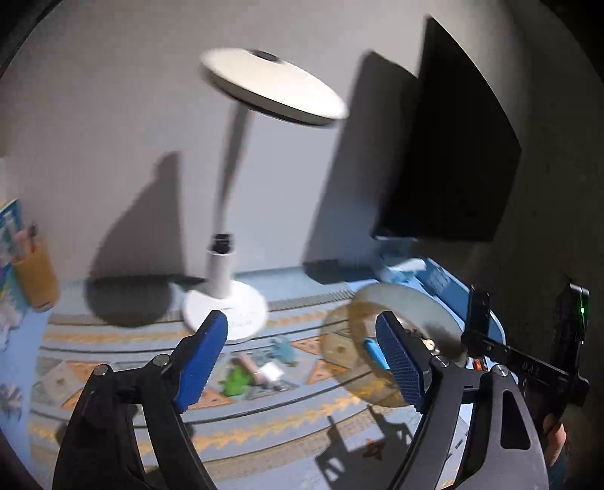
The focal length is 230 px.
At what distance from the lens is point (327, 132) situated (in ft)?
1.360

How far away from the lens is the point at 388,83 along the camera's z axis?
0.394m

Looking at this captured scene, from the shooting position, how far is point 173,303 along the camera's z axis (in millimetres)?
390

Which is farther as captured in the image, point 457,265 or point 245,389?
point 457,265

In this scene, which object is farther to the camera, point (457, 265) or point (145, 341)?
point (457, 265)

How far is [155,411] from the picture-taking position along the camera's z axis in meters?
0.046

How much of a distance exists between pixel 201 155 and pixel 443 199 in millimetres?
566

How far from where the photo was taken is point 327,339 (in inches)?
16.36

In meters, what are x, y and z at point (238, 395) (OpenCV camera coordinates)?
(-0.086, 0.206, 0.277)

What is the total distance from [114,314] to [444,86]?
80.9 cm

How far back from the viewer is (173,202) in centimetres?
36.3

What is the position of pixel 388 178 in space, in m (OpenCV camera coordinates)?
(0.227, -0.188, 0.540)

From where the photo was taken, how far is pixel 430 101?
342 mm

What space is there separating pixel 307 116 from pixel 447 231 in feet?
2.043

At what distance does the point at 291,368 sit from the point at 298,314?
13.1 cm

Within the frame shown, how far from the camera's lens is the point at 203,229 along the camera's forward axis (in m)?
0.417

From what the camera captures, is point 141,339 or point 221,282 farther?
point 221,282
